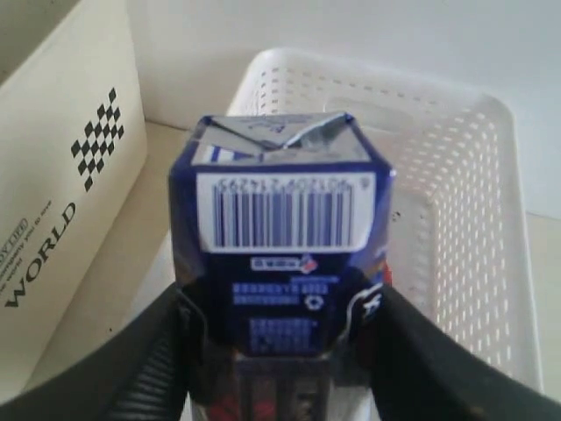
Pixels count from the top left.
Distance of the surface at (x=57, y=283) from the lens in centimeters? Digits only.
21.5

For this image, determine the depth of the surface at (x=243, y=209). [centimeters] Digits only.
8.0

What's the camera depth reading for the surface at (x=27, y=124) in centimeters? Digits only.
15.7

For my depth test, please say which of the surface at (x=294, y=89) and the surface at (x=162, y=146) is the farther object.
surface at (x=162, y=146)

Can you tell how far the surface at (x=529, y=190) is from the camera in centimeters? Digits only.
28.7

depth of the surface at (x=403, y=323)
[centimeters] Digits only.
9.3

